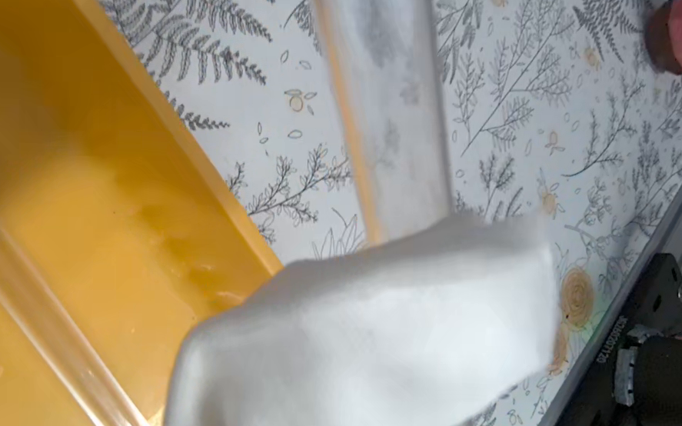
[request] What's the z-distance of point (198, 237) from the camera, in centimeters?
[reply] I'd say 17.7 centimetres.
[request] Estimate the distance between the camera and point (587, 291). I need it in centimeters.
[reply] About 39.9 centimetres from the camera.
[request] So which is further, point (593, 212) or point (142, 267)?
[reply] Point (593, 212) is further away.
[request] What's the camera's distance to point (69, 347), in centimeters?
[reply] About 17.5 centimetres from the camera.
[request] Work out how far point (114, 275) is from the camera's viewpoint. I need it in centimeters.
[reply] 18.7 centimetres.
[request] the depth at point (195, 161), in centimeters?
[reply] I'd say 14.5 centimetres.
